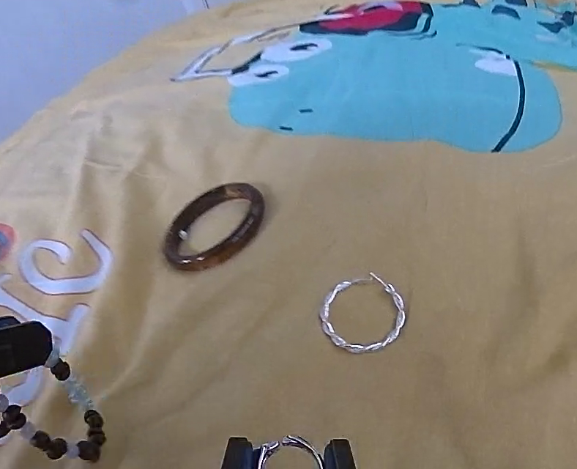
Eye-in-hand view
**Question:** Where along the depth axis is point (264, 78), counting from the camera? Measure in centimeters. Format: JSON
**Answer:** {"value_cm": 48.5}

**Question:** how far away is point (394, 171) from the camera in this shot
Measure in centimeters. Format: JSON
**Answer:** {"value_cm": 29.0}

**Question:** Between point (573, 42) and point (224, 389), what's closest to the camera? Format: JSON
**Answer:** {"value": "point (224, 389)"}

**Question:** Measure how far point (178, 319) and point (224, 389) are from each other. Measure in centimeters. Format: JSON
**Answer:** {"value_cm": 5.9}

